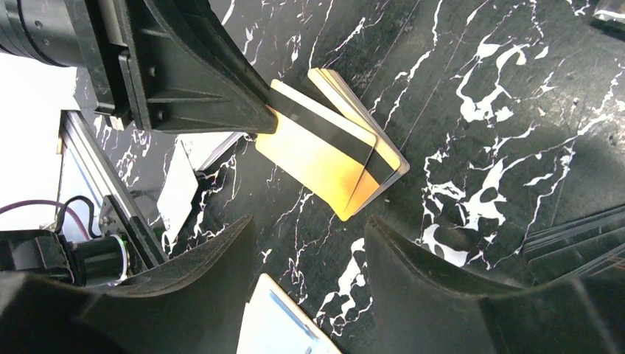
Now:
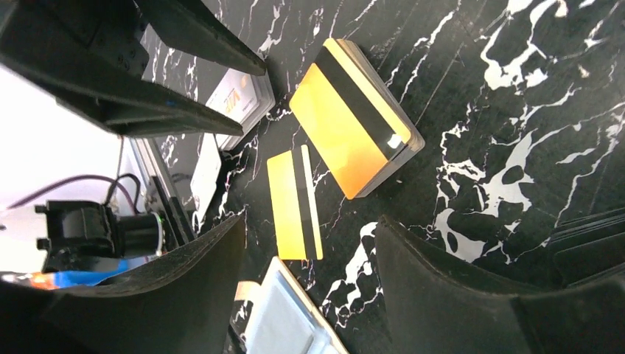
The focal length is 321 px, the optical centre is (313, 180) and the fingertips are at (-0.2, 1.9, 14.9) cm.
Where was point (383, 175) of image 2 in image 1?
[372, 195]
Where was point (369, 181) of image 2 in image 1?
[359, 201]
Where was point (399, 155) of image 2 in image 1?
[389, 179]
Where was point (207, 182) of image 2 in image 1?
[179, 202]
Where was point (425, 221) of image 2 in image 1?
[414, 236]
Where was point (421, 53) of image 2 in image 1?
[402, 86]
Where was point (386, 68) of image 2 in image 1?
[369, 97]
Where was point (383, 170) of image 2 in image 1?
[373, 192]
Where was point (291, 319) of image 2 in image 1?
[286, 332]
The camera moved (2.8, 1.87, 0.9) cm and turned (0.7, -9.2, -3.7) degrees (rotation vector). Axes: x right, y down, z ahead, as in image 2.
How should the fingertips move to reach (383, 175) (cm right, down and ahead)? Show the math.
Match in image 1: (372, 195)
Lens distortion: small
With the camera's turn undone = (372, 195) rotated by (-0.7, 9.2, 3.7) degrees = (426, 205)
Shift in x = 426 - 383 = 43 px
Pixels from centre = 426 - 313 = 113 px
Depth = (focal length × move right - pixels from centre × move ahead) / shift = (321 × 2.8 - 113 × 0.9) / 43 = (898.8 - 101.7) / 43 = 797.1 / 43 = 18.5 cm
Right of the camera = (x - centre x) × depth / focal length = (383 - 313) × 18.5 / 321 = 4.0 cm
Down from the camera = (y - centre y) × depth / focal length = (175 - 180) × 18.5 / 321 = -0.3 cm
From the fingertips = (right, down, depth) - fingertips = (4.0, -0.3, 18.5) - (-0.2, 1.9, 14.9) = (4.2, -2.2, 3.6) cm
Between the fingers? no
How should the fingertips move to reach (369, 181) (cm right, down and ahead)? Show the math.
Match in image 1: (359, 201)
Lens distortion: small
With the camera's turn undone = (359, 201) rotated by (-0.7, 9.2, 3.7) degrees = (412, 211)
Shift in x = 412 - 369 = 43 px
Pixels from centre = 412 - 313 = 99 px
Depth = (focal length × move right - pixels from centre × move ahead) / shift = (321 × 2.8 - 99 × 0.9) / 43 = (898.8 - 89.1) / 43 = 809.7 / 43 = 18.8 cm
Right of the camera = (x - centre x) × depth / focal length = (369 - 313) × 18.8 / 321 = 3.3 cm
Down from the camera = (y - centre y) × depth / focal length = (181 - 180) × 18.8 / 321 = 0.1 cm
From the fingertips = (right, down, depth) - fingertips = (3.3, 0.1, 18.8) - (-0.2, 1.9, 14.9) = (3.5, -1.8, 3.9) cm
Between the fingers? no
